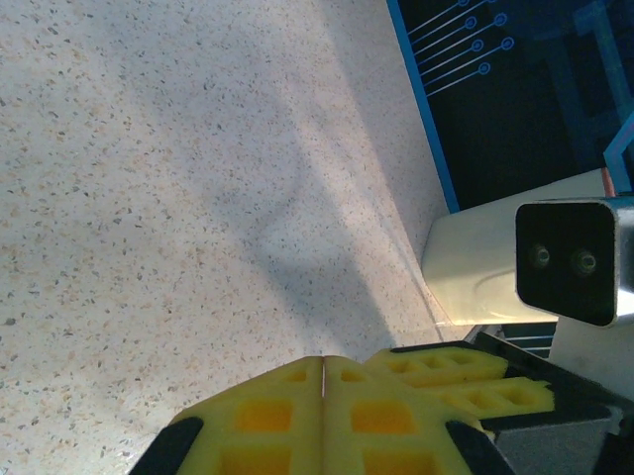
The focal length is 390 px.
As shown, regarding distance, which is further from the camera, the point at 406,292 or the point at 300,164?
the point at 406,292

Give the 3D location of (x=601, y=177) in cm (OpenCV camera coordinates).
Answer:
(29.7, -6.2, 39.8)

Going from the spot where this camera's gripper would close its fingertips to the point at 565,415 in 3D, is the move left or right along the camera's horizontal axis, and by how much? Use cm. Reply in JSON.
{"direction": "right", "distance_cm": 6.3}

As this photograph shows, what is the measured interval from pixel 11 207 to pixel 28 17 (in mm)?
109

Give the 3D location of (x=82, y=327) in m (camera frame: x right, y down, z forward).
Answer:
(-0.120, 0.046, 0.196)

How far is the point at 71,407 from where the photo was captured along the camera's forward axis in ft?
0.607

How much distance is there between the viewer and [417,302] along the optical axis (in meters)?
0.454

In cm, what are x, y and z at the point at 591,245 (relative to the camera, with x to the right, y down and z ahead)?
(8.8, 0.3, 12.3)

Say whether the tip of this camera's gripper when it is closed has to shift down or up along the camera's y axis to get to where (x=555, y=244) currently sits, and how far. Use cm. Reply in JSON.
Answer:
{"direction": "up", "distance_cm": 3.1}

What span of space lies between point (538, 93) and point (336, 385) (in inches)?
24.43

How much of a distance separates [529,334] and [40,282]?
0.652 m

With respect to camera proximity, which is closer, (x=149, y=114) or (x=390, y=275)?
(x=149, y=114)

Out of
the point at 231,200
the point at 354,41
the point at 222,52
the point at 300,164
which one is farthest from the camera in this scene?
the point at 354,41

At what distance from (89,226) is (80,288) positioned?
34mm

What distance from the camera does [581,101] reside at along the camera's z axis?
1.716 feet

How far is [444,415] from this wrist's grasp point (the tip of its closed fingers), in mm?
36

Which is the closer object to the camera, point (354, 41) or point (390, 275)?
point (390, 275)

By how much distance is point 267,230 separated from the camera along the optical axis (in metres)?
0.305

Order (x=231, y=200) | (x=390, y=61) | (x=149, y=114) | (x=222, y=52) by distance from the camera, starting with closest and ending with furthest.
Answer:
(x=149, y=114) < (x=231, y=200) < (x=222, y=52) < (x=390, y=61)

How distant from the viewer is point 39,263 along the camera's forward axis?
188 mm

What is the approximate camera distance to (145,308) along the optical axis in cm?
22.2

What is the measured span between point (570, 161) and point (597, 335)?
50.3 centimetres

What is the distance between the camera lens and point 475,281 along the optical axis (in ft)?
1.448

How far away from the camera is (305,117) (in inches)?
14.76

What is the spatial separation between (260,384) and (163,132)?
0.225 meters

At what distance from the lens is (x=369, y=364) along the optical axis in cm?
12.8

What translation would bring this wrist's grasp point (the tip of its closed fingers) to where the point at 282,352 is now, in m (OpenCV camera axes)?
(-0.027, 0.053, 0.196)
